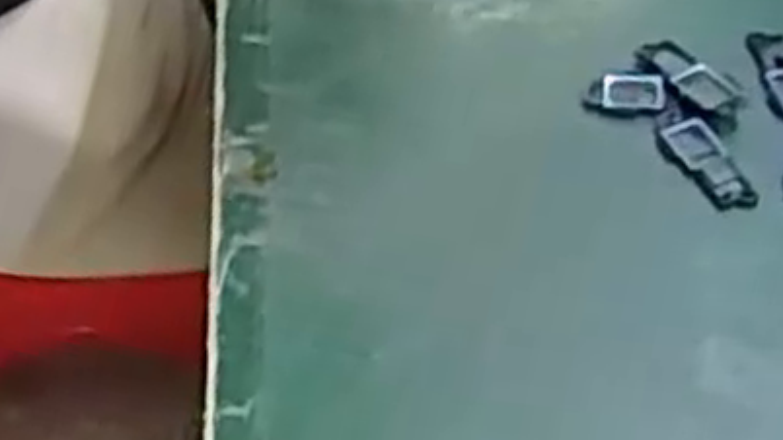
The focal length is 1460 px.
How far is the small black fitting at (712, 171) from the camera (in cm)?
42.9
